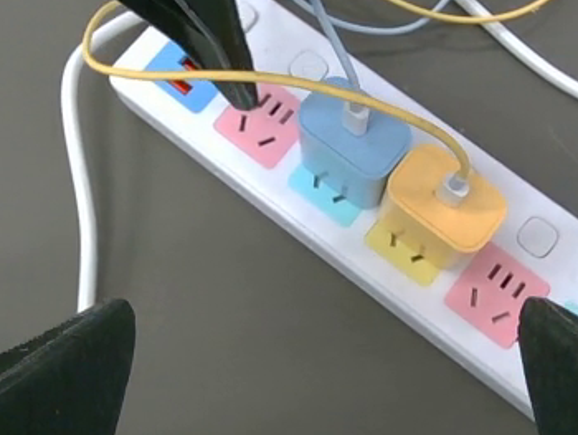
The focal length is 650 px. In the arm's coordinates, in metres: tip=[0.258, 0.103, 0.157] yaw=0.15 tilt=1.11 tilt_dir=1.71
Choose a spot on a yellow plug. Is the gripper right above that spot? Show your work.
Yellow plug: pixel (433, 225)
Spot straight below the gripper: (317, 355)
Gap right in the image ≈ 0.040 m
Gap up in the image ≈ 0.042 m
Image right, in the arm's axes = (cos(yaw), sin(yaw)) = (cos(0.15), sin(0.15)) = (0.989, 0.149)
Image up, in the arm's axes = (-sin(yaw), cos(yaw)) = (-0.149, 0.989)
Move = gap right * image right + gap up * image up = 0.040 * (0.989, 0.149) + 0.042 * (-0.149, 0.989) = (0.033, 0.047) m
New position = tip + move = (0.258, 0.103) + (0.033, 0.047) = (0.291, 0.150) m
Length of the move = sqrt(0.033^2 + 0.047^2) = 0.057 m
Lined up (within 0.02 m)? 0.057 >= 0.02, so no
